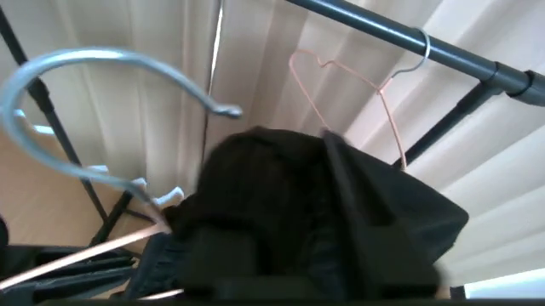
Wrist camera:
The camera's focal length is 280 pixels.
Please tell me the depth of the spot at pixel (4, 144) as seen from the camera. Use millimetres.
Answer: Approximately 1338 mm.
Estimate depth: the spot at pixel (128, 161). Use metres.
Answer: 1.291 m from the camera.
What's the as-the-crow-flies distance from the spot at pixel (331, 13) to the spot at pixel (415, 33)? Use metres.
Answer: roughly 0.107 m
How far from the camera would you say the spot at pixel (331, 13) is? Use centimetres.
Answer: Its depth is about 34.4 cm.
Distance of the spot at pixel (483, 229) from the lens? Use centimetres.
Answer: About 99.8 cm.
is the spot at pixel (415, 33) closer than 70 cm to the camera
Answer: yes
